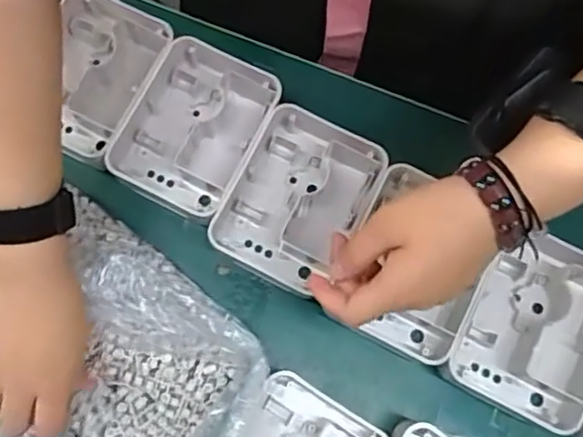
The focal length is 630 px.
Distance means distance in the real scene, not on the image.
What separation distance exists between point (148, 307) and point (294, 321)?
4.94 inches

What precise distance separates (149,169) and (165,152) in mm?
19

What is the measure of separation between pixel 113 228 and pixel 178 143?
9.1 centimetres

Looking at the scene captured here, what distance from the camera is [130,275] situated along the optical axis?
16.66 inches

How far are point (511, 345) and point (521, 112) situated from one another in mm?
194

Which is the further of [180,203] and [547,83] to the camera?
[180,203]

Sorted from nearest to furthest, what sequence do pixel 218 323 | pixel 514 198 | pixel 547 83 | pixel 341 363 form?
pixel 514 198 → pixel 547 83 → pixel 218 323 → pixel 341 363

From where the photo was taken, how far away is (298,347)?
1.601ft

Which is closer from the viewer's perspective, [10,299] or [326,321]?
[10,299]

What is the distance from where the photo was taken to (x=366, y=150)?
48.8cm

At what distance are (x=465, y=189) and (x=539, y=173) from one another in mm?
41

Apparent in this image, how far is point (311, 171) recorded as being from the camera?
0.511 m

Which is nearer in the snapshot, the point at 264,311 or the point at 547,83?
the point at 547,83

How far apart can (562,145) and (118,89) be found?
0.354 m

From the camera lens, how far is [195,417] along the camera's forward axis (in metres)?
0.449

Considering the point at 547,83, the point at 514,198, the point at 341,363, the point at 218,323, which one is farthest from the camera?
the point at 341,363

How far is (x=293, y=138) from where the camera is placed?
1.687ft

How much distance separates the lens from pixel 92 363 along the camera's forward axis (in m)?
0.442

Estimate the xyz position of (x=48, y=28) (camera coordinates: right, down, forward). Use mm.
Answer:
(-133, -104, 335)

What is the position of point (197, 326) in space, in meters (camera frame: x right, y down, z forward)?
(-0.064, 0.074, 0.425)

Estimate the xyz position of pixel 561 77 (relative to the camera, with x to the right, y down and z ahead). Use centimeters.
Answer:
(15.4, -8.0, 36.7)

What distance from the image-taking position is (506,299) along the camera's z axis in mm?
490

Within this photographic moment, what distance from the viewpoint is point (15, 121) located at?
32.7cm
